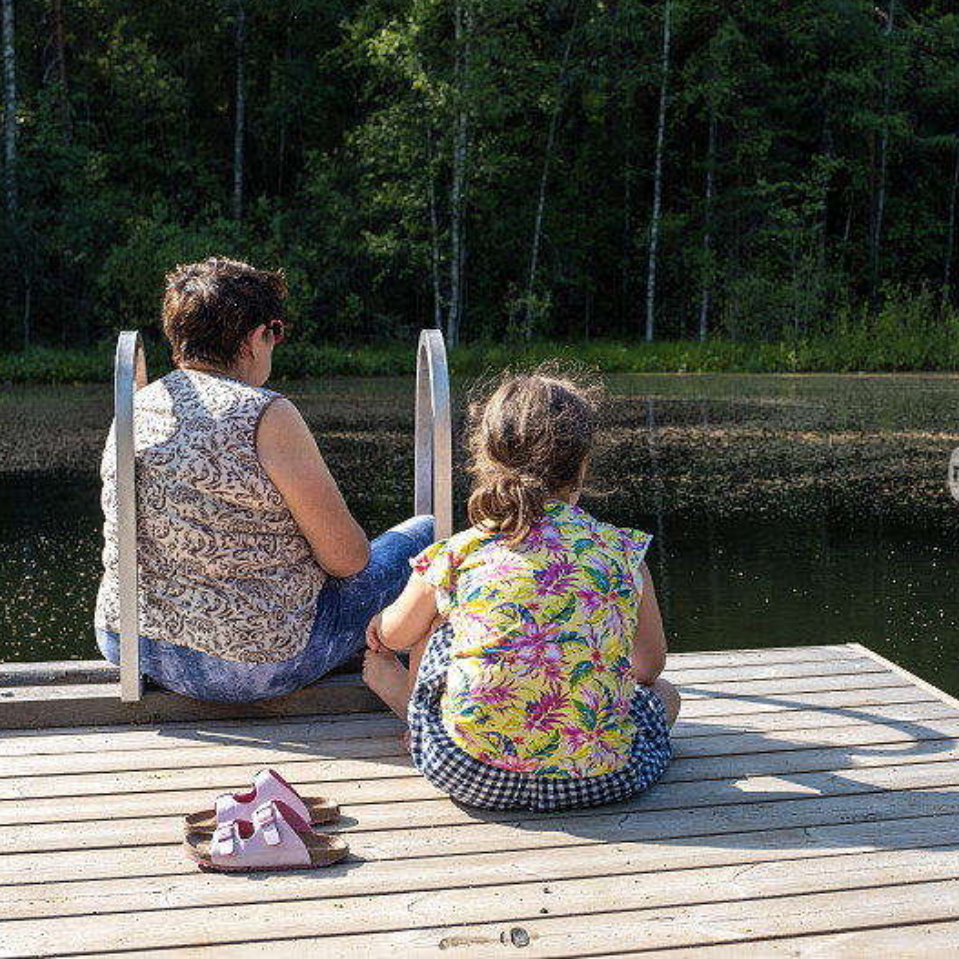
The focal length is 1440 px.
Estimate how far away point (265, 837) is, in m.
2.23
